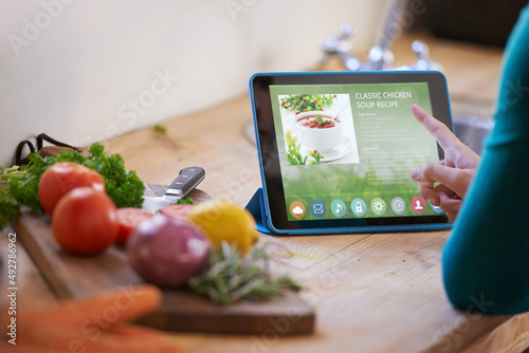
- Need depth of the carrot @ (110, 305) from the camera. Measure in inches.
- Estimated at 38.1 in.
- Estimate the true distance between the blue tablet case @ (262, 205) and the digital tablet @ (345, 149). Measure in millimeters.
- About 124 mm.
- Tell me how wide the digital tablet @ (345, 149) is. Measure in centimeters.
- roughly 22.4 cm
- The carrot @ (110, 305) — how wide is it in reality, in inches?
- It measures about 1.1 in.
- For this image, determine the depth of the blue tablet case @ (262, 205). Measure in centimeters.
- Depth: 125.8 cm.
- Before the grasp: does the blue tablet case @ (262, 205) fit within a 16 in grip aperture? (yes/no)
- Yes.
